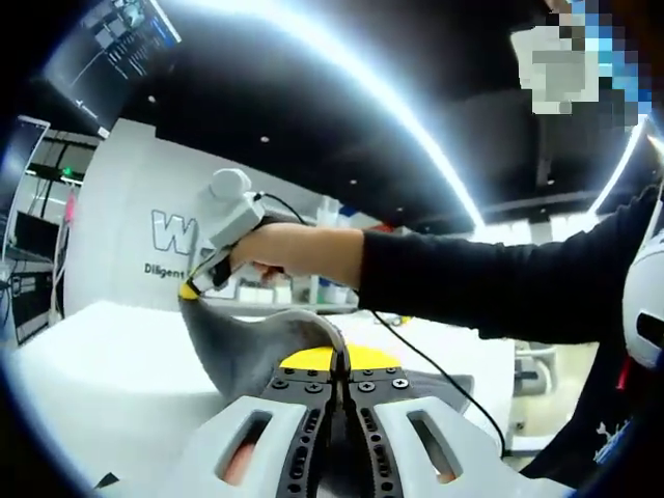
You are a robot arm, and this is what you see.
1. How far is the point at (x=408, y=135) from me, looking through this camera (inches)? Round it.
Roughly 95 inches from the viewpoint.
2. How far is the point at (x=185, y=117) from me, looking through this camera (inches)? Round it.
Roughly 73 inches from the viewpoint.
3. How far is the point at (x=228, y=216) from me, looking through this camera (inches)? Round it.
Roughly 9 inches from the viewpoint.
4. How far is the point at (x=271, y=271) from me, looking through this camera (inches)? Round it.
Roughly 11 inches from the viewpoint.
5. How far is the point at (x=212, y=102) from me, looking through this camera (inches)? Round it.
Roughly 69 inches from the viewpoint.
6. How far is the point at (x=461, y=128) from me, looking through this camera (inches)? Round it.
Roughly 80 inches from the viewpoint.
